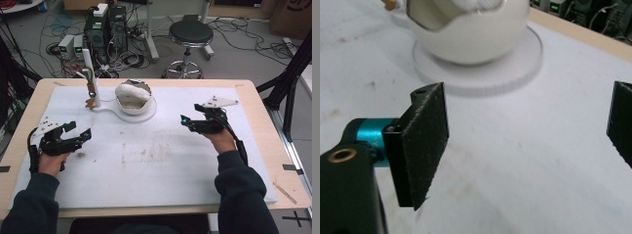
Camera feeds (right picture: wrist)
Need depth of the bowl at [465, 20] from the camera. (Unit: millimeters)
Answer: About 229 mm
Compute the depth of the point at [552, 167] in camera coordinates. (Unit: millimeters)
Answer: About 215 mm
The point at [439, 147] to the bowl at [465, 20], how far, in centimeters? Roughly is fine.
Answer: About 16 cm
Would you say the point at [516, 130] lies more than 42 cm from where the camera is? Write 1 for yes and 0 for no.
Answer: 0
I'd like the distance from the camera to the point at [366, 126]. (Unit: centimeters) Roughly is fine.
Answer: About 9 cm
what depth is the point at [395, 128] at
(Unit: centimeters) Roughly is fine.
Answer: About 8 cm
